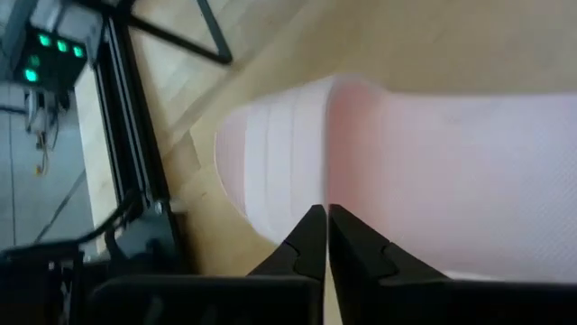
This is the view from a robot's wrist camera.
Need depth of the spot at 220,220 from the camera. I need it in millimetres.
253 millimetres

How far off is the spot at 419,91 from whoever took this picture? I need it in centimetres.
16.2 centimetres

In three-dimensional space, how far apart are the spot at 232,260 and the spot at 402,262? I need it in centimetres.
20.0 centimetres

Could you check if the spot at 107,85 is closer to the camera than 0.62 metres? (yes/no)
yes

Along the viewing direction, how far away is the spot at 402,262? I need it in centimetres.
6.3 centimetres

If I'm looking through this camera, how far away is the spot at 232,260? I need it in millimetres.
240 millimetres

